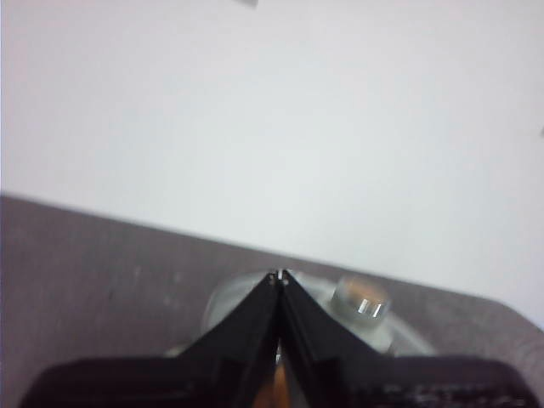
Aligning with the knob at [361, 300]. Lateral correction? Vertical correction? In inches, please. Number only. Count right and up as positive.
(2.5, -4.0)
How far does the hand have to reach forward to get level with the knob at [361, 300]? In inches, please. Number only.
5.7
